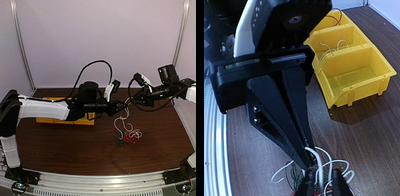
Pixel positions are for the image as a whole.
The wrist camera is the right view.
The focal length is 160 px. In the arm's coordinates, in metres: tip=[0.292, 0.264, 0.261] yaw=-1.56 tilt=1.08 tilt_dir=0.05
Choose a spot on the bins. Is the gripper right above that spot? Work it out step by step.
Bins: pixel (356, 75)
Going straight down, the gripper lands at: (332, 191)
Error right in the picture: about 0.084 m
Error up in the picture: about 0.305 m
Picture right, in the arm's axes = (cos(yaw), sin(yaw)) = (cos(-1.56), sin(-1.56)) = (0.011, -1.000)
Picture up, in the arm's axes = (-sin(yaw), cos(yaw)) = (1.000, 0.011)
Move = error right * picture right + error up * picture up = 0.084 * (0.011, -1.000) + 0.305 * (1.000, 0.011) = (0.306, -0.081) m
Target = tip + move = (0.292, 0.264) + (0.306, -0.081) = (0.598, 0.183) m
Length of the move = sqrt(0.306^2 + (-0.081)^2) = 0.317 m
Lined up (within 0.02 m)? 0.317 >= 0.02, so no
